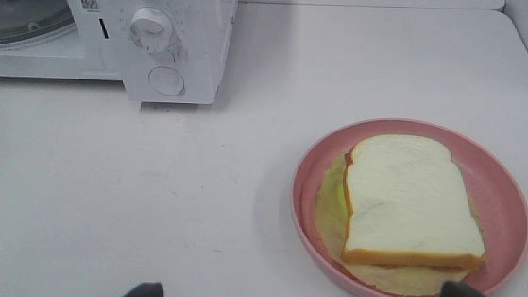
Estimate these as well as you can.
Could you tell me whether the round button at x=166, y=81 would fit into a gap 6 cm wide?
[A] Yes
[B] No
[A]
